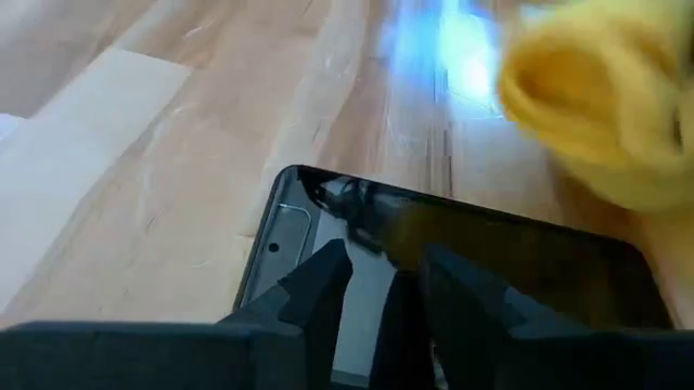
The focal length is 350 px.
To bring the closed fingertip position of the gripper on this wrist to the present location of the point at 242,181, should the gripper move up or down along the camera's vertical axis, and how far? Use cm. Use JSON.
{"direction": "up", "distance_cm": 2.5}

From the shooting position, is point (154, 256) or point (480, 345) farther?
point (154, 256)

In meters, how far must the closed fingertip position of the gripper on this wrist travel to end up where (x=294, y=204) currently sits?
0.03

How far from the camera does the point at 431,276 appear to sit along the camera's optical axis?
9.3 centimetres

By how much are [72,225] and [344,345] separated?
81 mm

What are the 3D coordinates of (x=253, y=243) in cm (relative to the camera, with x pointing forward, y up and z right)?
(10.5, -1.3, -2.9)

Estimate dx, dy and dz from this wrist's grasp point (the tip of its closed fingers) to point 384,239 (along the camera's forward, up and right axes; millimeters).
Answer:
(6, 6, 1)

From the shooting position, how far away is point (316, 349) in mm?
61

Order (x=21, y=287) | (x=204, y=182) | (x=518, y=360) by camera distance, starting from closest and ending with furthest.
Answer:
(x=518, y=360), (x=21, y=287), (x=204, y=182)

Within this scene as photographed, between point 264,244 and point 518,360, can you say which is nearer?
point 518,360

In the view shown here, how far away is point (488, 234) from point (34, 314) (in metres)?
0.13

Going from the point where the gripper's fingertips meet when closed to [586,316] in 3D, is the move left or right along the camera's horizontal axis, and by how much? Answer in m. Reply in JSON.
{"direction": "right", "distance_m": 0.067}

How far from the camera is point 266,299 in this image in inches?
2.58

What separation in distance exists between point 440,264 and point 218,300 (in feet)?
0.19

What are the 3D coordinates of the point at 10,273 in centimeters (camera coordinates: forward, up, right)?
(8.5, -1.8, -8.3)

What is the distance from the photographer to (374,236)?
0.380 ft

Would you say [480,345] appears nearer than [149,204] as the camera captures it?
Yes

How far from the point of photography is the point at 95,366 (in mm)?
35

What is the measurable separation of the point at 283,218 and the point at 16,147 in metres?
0.08

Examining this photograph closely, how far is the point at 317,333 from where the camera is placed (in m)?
0.06

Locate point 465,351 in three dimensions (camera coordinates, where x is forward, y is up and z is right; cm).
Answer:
(7.4, -3.2, 2.4)

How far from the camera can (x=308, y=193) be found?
4.71 inches

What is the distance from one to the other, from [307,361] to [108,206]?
8.2 cm

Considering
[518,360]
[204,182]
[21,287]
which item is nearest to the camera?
[518,360]

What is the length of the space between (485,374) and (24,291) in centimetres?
10.6

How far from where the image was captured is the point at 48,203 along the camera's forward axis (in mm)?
97

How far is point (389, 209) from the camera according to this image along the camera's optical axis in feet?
0.41
